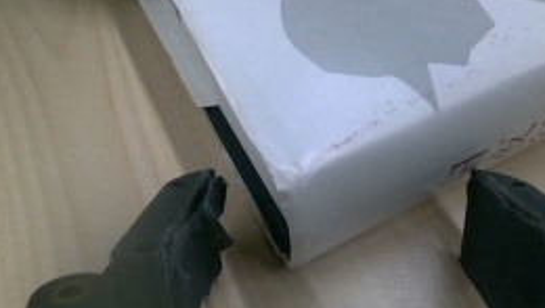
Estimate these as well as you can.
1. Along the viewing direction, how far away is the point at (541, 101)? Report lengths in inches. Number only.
3.5
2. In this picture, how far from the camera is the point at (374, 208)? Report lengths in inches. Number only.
3.6
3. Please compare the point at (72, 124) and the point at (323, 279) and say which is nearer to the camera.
point at (323, 279)
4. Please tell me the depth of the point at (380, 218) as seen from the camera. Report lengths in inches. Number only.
3.9
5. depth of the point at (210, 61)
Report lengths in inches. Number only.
3.4
